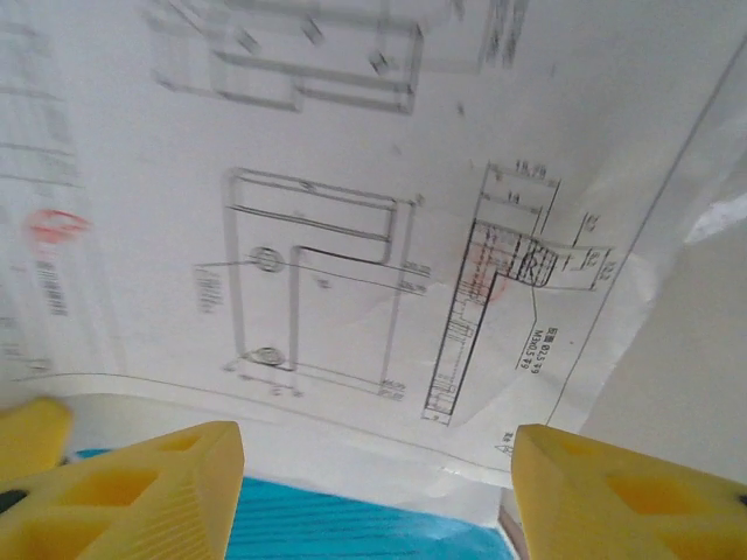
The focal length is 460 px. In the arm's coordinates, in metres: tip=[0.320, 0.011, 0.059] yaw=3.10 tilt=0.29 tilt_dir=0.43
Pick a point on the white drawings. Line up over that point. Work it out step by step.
White drawings: pixel (350, 198)
Going straight down, the gripper lands at: (419, 308)
Offset right in the picture ≈ -0.020 m
Offset up in the picture ≈ 0.032 m
Picture right, in the arm's axes = (cos(yaw), sin(yaw)) = (cos(3.10), sin(3.10)) = (-0.999, 0.042)
Picture up, in the arm's axes = (-sin(yaw), cos(yaw)) = (-0.042, -0.999)
Move = offset right * picture right + offset up * picture up = -0.020 * (-0.999, 0.042) + 0.032 * (-0.042, -0.999) = (0.019, -0.033) m
New position = tip + move = (0.320, 0.011) + (0.019, -0.033) = (0.339, -0.022) m
Length of the move = sqrt(0.019^2 + (-0.033)^2) = 0.038 m
Lined up before the move (within 0.02 m)? 0.038 >= 0.02, so no
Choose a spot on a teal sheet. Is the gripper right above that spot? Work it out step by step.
Teal sheet: pixel (350, 527)
Going straight down, the gripper lands at: (419, 308)
Offset right in the picture ≈ -0.025 m
Offset up in the picture ≈ -0.136 m
Picture right, in the arm's axes = (cos(yaw), sin(yaw)) = (cos(3.10), sin(3.10)) = (-0.999, 0.042)
Picture up, in the arm's axes = (-sin(yaw), cos(yaw)) = (-0.042, -0.999)
Move = offset right * picture right + offset up * picture up = -0.025 * (-0.999, 0.042) + (-0.136) * (-0.042, -0.999) = (0.031, 0.135) m
New position = tip + move = (0.320, 0.011) + (0.031, 0.135) = (0.351, 0.146) m
Length of the move = sqrt(0.031^2 + 0.135^2) = 0.139 m
Lined up (within 0.02 m)? 0.139 >= 0.02, so no
